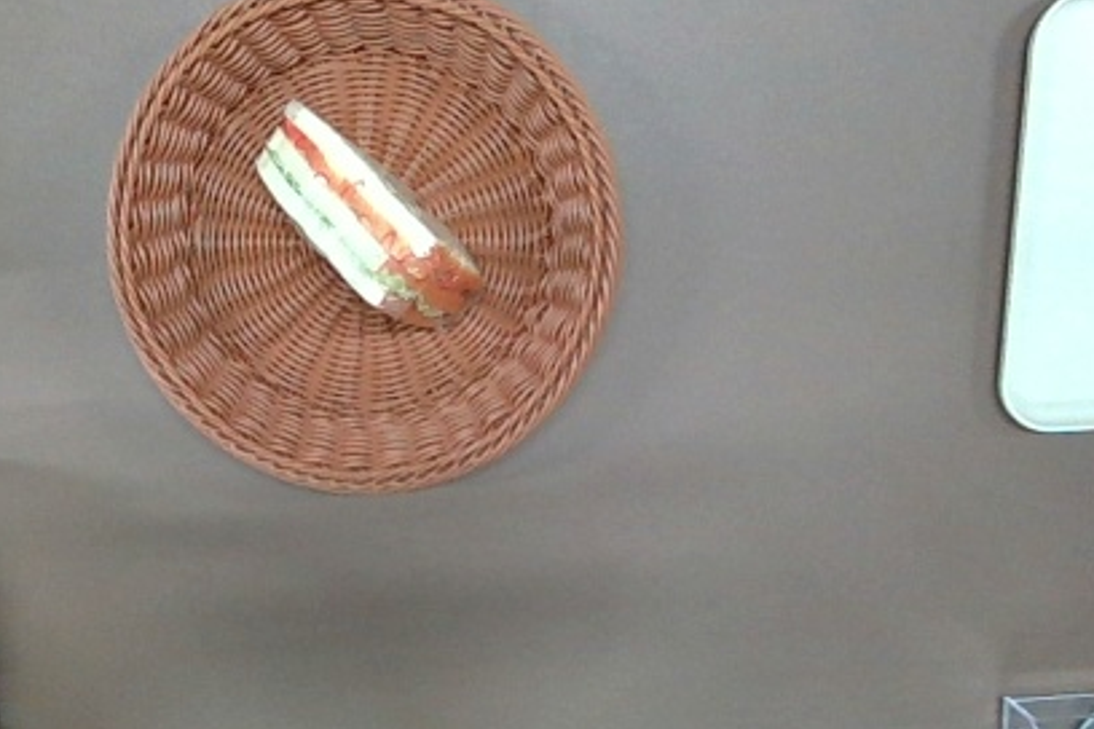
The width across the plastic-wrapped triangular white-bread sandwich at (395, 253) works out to 5 cm.
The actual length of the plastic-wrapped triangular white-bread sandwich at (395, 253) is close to 14 cm.
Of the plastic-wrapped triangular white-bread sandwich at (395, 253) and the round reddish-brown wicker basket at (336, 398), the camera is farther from the round reddish-brown wicker basket.
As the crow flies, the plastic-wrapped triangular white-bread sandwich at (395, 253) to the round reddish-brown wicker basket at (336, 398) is 15 cm.
